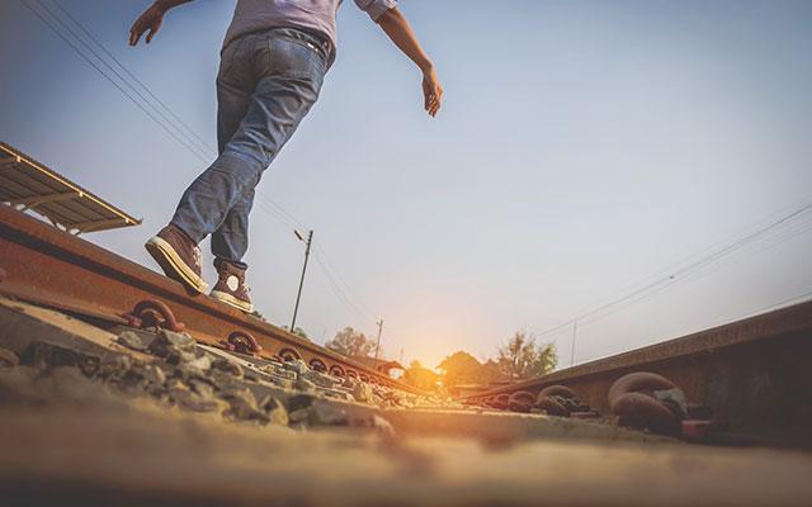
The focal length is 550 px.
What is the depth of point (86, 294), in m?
1.595
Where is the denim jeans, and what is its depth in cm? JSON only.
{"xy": [250, 132], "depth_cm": 206.5}
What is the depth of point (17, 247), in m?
1.449
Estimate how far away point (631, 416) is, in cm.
136.8
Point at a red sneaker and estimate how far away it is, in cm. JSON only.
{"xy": [178, 257], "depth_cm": 179.9}
